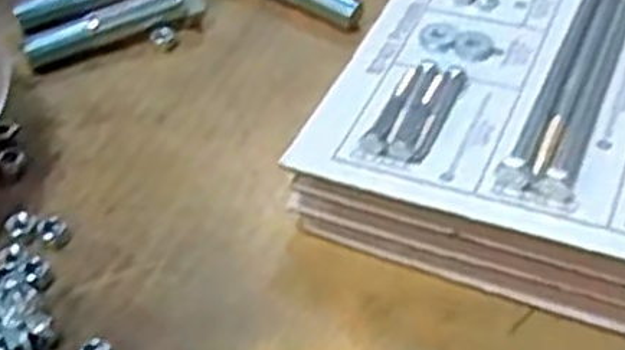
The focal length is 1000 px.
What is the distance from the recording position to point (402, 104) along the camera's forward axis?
21.49 inches

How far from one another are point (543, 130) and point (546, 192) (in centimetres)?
4.5

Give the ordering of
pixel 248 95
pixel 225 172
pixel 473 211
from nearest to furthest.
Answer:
1. pixel 473 211
2. pixel 225 172
3. pixel 248 95

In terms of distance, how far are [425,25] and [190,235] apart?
19.6 centimetres

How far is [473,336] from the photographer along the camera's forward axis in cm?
52.5

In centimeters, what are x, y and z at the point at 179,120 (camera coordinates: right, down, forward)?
(-8.5, -3.5, 63.1)

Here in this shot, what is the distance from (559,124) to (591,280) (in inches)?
3.38

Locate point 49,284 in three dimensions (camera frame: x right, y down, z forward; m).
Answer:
(-0.141, 0.059, 0.531)

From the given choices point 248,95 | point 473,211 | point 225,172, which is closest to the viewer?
point 473,211

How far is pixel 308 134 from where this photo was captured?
0.544 meters

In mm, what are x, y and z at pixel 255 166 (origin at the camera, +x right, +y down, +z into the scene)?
(-34, -5, 600)

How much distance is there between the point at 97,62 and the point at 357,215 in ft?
0.784

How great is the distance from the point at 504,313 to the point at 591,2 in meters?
0.210

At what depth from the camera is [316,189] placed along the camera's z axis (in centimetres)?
52.7

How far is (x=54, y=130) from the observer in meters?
0.620

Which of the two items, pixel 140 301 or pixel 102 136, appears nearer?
pixel 140 301

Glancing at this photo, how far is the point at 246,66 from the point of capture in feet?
2.220

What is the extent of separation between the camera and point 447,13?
2.053 ft

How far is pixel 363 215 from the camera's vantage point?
20.76 inches

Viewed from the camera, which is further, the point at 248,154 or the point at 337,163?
the point at 248,154

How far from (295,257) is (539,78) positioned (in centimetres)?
17.0

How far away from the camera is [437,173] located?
0.519 metres
